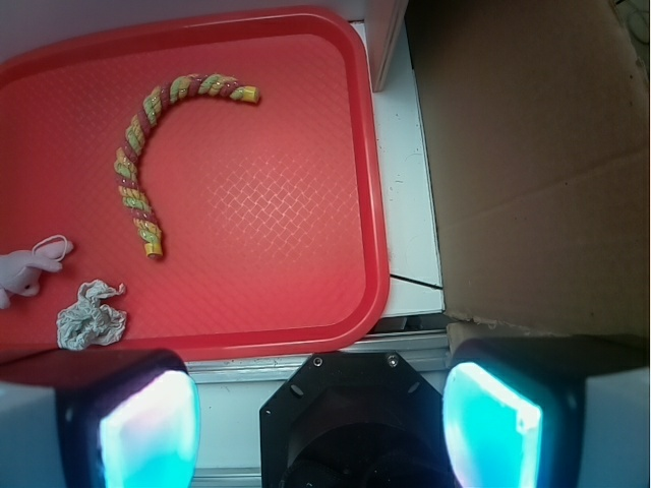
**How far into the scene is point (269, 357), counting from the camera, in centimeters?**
about 29.9cm

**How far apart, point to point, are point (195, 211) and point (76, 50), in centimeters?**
about 21.3cm

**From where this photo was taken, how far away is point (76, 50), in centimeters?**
about 31.5cm

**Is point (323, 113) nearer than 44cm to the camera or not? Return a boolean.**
true

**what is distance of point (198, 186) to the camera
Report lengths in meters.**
about 0.312m

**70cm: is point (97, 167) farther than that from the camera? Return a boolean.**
false

